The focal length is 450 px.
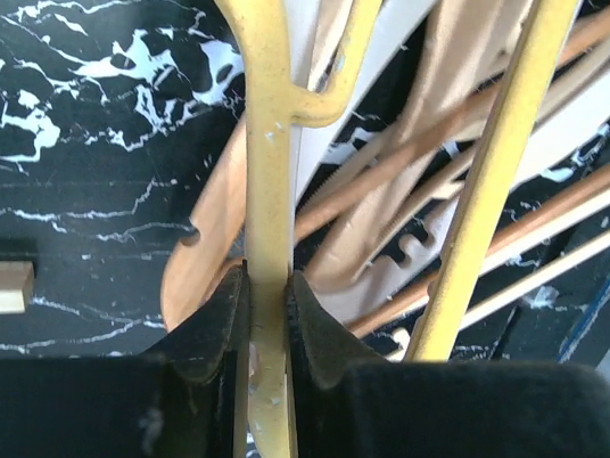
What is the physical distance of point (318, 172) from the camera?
9.19 inches

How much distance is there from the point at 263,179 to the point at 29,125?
0.406 feet

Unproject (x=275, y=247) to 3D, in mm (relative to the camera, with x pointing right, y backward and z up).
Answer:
(-8, -126, -5)

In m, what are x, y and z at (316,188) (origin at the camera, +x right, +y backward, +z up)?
(0.006, -0.237, 0.021)

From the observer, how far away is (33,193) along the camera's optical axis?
0.632 feet

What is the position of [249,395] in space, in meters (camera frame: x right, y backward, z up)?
(-0.017, -0.133, -0.050)

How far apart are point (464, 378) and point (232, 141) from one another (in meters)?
0.157

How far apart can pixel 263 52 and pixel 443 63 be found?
12.9 cm

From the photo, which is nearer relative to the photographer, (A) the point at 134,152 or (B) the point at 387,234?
(A) the point at 134,152

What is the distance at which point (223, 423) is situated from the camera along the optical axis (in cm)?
6.9

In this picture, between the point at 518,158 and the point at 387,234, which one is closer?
the point at 518,158

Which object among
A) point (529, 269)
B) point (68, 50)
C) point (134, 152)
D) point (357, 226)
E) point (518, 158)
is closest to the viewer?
point (518, 158)

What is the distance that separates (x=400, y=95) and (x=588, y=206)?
12.2 centimetres

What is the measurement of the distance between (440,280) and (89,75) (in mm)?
159

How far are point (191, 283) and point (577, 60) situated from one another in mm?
220

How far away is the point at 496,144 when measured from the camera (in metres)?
0.148

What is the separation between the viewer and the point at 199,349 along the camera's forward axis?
8.0 cm

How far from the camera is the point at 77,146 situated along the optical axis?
0.621 ft

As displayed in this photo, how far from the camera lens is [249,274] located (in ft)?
0.422

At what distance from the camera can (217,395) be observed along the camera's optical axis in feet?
0.205

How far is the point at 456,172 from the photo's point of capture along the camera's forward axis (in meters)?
0.253

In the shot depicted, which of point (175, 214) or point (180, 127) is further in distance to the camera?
point (175, 214)

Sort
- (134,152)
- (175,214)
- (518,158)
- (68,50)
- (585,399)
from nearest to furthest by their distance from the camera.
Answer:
1. (585,399)
2. (518,158)
3. (68,50)
4. (134,152)
5. (175,214)
